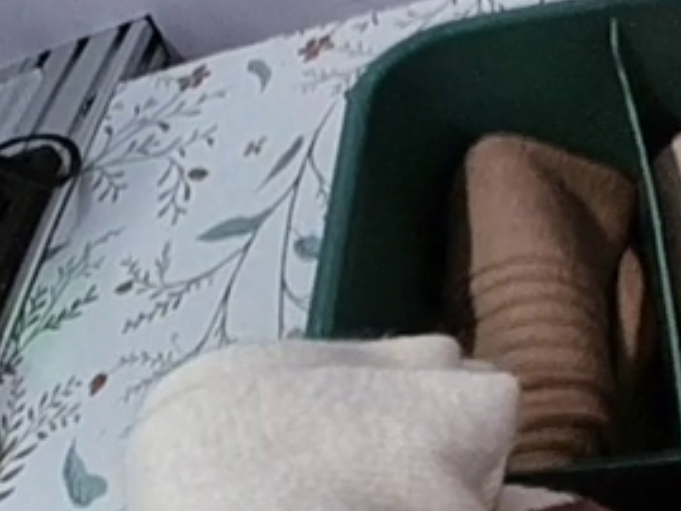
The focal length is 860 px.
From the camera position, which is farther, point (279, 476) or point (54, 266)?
point (54, 266)

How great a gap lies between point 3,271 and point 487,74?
0.229m

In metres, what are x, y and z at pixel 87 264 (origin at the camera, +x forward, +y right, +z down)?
(0.338, -0.102, 0.003)

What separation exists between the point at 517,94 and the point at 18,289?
0.228 meters

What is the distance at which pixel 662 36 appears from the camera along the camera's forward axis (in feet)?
0.649

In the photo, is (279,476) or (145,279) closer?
(279,476)

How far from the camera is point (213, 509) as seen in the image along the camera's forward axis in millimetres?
83

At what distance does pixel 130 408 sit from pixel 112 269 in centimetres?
7.4

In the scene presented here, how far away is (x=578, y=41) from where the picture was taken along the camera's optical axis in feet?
0.666

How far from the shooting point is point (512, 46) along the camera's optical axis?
20.7 centimetres

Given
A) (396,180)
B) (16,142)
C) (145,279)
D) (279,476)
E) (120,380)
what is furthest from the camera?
(16,142)

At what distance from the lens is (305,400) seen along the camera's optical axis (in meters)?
0.090

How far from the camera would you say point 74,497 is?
256 mm

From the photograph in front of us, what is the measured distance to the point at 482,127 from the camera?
221 mm

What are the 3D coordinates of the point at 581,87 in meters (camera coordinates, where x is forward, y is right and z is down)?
(0.210, 0.060, -0.043)

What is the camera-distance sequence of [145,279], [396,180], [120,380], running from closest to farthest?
1. [396,180]
2. [120,380]
3. [145,279]

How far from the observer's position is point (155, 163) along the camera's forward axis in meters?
0.373

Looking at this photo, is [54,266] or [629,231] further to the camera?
[54,266]

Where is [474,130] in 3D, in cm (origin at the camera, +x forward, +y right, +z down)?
(22.1, 3.5, -3.3)

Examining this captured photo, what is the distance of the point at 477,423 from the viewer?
0.313 ft

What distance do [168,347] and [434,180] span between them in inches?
4.81

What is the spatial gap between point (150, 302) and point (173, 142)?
98 millimetres
